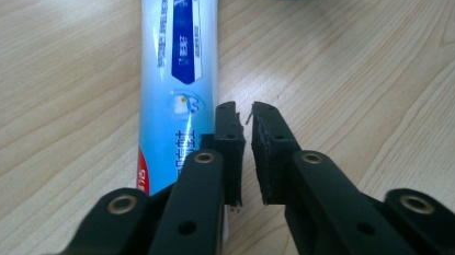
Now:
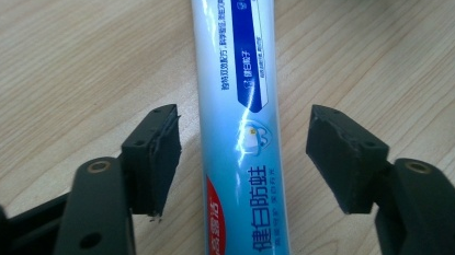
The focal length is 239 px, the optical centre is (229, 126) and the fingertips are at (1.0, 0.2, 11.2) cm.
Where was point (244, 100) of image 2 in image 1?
[177, 74]
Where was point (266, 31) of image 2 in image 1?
[206, 22]
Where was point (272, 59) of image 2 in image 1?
[210, 44]
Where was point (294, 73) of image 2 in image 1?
[240, 66]
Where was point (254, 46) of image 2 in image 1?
[192, 33]
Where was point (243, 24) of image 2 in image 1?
[184, 17]
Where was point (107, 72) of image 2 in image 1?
[59, 68]
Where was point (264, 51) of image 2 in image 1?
[202, 37]
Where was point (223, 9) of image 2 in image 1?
[166, 6]
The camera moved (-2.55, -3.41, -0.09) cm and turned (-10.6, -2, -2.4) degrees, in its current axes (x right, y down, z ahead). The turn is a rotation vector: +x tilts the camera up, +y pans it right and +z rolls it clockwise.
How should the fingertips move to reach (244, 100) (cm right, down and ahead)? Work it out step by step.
Same point in image 1: (177, 74)
Lens distortion: small
Corrected for the turn = (177, 74) rotated by (10.6, 2, 2.4) degrees = (186, 24)
Shift in y = 24 − 100 = -76 px
Pixels from centre = 24 − 126 = -102 px
Depth = (focal length × move down − pixels from centre × move ahead) ÷ shift = (239 × (-3.41) − (-102) × (-0.09)) ÷ (-76) = (-814.99 − 9.18) ÷ (-76) = -824.17 ÷ (-76) = 10.8 cm
Right of the camera = (x − centre x) × depth ÷ focal length = (244 − 229) × 10.8 ÷ 239 = 0.7 cm
Down from the camera = (y − centre y) × depth ÷ focal length = (100 − 126) × 10.8 ÷ 239 = -1.2 cm
Offset = (right, down, depth) − fingertips = (0.7, -1.2, 10.8) − (1.0, 0.2, 11.2) = (-0.3, -1.4, -0.4) cm
Would closing now pinch that exact spot? maybe
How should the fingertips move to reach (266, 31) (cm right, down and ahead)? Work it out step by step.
Same point in image 1: (206, 22)
Lens distortion: small
Corrected for the turn = (206, 22) rotated by (10.6, 2, 2.4) degrees = (218, -36)
Shift in y = -36 − 31 = -67 px
Pixels from centre = -36 − 126 = -162 px
Depth = (focal length × move down − pixels from centre × move ahead) ÷ shift = (239 × (-3.41) − (-162) × (-0.09)) ÷ (-67) = (-814.99 − 14.58) ÷ (-67) = -829.57 ÷ (-67) = 12.4 cm
Right of the camera = (x − centre x) × depth ÷ focal length = (266 − 229) × 12.4 ÷ 239 = 1.9 cm
Down from the camera = (y − centre y) × depth ÷ focal length = (31 − 126) × 12.4 ÷ 239 = -4.9 cm
Offset = (right, down, depth) − fingertips = (1.9, -4.9, 12.4) − (1.0, 0.2, 11.2) = (0.9, -5.1, 1.2) cm
Would closing now pinch that exact spot? no
